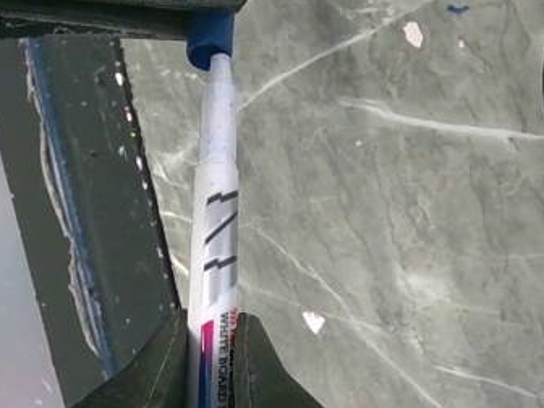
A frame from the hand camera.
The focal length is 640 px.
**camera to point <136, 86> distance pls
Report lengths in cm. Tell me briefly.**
Around 28.0 centimetres.

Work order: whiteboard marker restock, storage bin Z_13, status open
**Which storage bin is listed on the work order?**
The work order lists storage bin Z_13.

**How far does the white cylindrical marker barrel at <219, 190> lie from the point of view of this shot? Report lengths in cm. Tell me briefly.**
Estimated at 13.6 centimetres.

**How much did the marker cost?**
Can't tell from the photo.

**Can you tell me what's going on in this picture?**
A white whiteboard marker is held between dark gripper fingers, its tip at a blue cylindrical piece, above a grey-green surface with pale veins.

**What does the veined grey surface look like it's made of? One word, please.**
Stone

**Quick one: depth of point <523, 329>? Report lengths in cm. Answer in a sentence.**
It's about 18.9 centimetres away.

